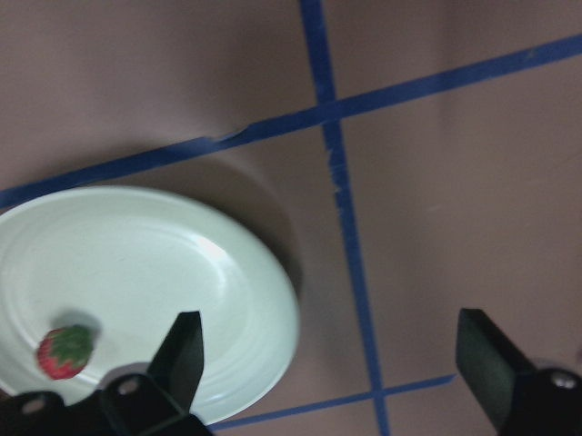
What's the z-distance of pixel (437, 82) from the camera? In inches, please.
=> About 8.1 inches from the camera.
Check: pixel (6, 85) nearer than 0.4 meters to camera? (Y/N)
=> Y
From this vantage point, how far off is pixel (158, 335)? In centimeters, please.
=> Estimated at 28.1 centimeters.
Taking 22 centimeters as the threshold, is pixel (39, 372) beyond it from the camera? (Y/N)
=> Y
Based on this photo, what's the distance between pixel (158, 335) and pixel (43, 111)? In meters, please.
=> Best guess: 0.154 meters.
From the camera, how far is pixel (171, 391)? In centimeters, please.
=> Looks like 11.0 centimeters.
